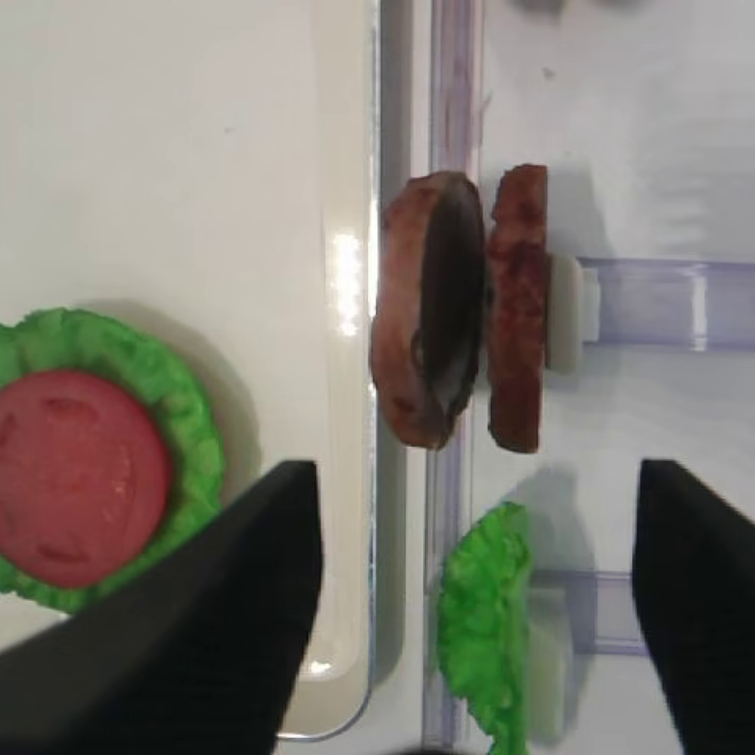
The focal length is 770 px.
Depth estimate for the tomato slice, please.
Approximately 11.3 inches

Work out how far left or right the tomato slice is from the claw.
Left by 5.9 inches

